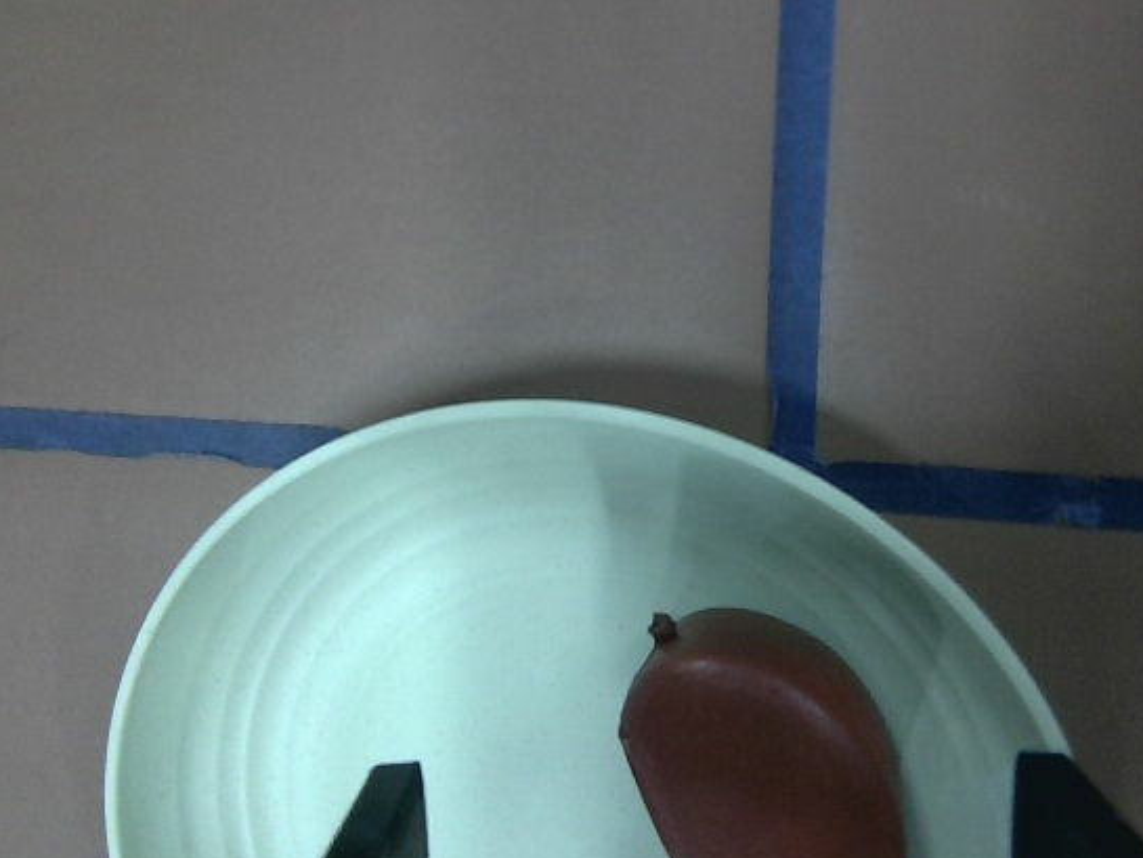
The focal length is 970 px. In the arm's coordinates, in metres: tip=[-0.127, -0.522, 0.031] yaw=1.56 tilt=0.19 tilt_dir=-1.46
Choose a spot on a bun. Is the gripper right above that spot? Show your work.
Bun: at (770, 773)
Spot straight below the gripper: (713, 780)
Offset right in the image ~ 0.009 m
Offset up in the image ~ 0.002 m
Image right, in the arm's axes = (cos(yaw), sin(yaw)) = (cos(1.56), sin(1.56)) = (0.011, 1.000)
Image up, in the arm's axes = (-sin(yaw), cos(yaw)) = (-1.000, 0.011)
Move = offset right * image right + offset up * image up = 0.009 * (0.011, 1.000) + 0.002 * (-1.000, 0.011) = (-0.002, 0.009) m
New position = tip + move = (-0.127, -0.522) + (-0.002, 0.009) = (-0.129, -0.513) m
Distance to move = sqrt((-0.002)**2 + 0.009**2) = 0.009 m
Lined up (within 0.02 m)? 0.009 < 0.02, so yes
